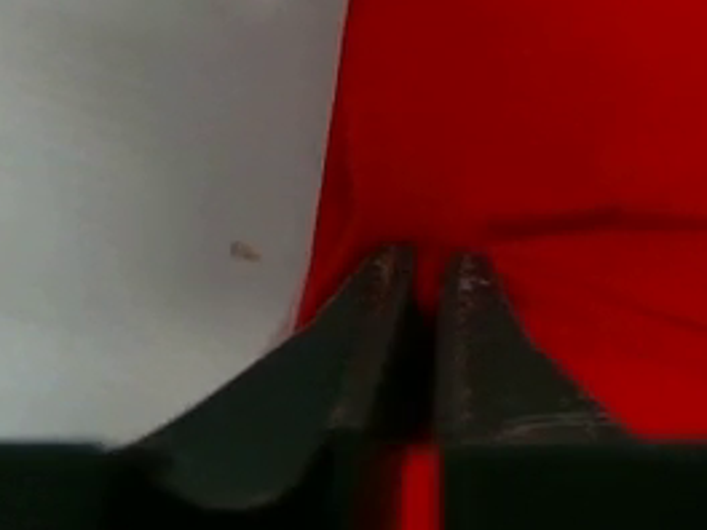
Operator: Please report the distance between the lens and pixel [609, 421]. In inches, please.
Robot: 3.4 in
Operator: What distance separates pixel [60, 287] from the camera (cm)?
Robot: 20.9 cm
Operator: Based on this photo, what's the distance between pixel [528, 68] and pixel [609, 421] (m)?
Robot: 0.091 m
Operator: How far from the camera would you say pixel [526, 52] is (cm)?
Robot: 16.5 cm
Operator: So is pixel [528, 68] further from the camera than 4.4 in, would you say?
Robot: yes
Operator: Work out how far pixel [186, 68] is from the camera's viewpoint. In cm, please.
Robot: 17.9 cm
